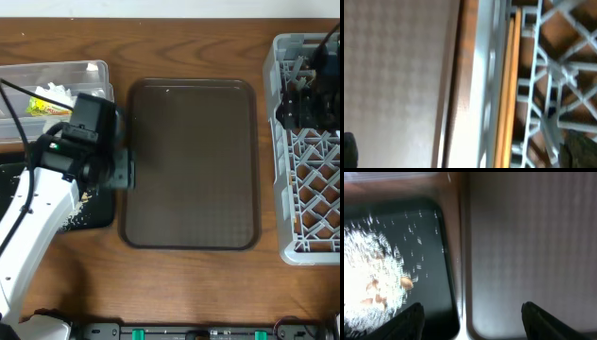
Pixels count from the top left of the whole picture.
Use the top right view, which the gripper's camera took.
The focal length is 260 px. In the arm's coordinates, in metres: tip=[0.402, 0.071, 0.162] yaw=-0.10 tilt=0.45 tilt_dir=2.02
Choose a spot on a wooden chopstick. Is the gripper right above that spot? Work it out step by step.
Wooden chopstick: pixel (511, 101)
Spot straight below the gripper: (482, 109)
Error right in the image ≈ 0.016 m
Error up in the image ≈ -0.009 m, after correcting for the viewing angle (in raw pixels, the point is above the landing spot)
Image right, in the arm's axes = (cos(yaw), sin(yaw)) = (cos(-0.10), sin(-0.10)) = (0.995, -0.100)
Image up, in the arm's axes = (-sin(yaw), cos(yaw)) = (0.100, 0.995)
Move = error right × image right + error up × image up = 0.016 × (0.995, -0.100) + (-0.009) × (0.100, 0.995) = (0.015, -0.011) m
Target = tip + move = (0.402, 0.071) + (0.015, -0.011) = (0.417, 0.060) m
Distance to move = √(0.015² + (-0.011)²) = 0.019 m
Lined up (within 0.02 m)? 0.019 < 0.02, so yes
